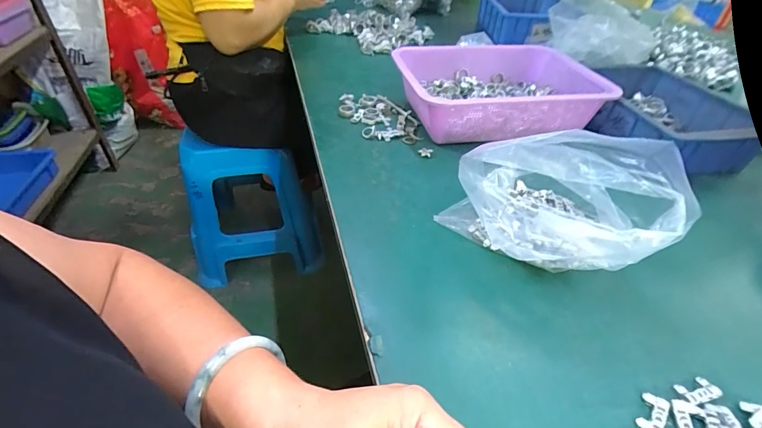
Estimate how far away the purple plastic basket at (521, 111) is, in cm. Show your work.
Edges: (405, 95), (622, 91)
True span ~ 34.9 cm
Span in the image = sqrt((622 - 405)**2 + (95 - 91)**2) = 217 px
Focal length ~ 370 px
Depth = focal length * true span / span in the image = 370 * 34.9 / 217 = 59.5 cm
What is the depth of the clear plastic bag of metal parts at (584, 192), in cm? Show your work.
Edges: (434, 216), (700, 216)
True span ~ 26.2 cm
Span in the image = 700 - 434 = 266 px
Depth = focal length * true span / span in the image = 370 * 26.2 / 266 = 36.4 cm
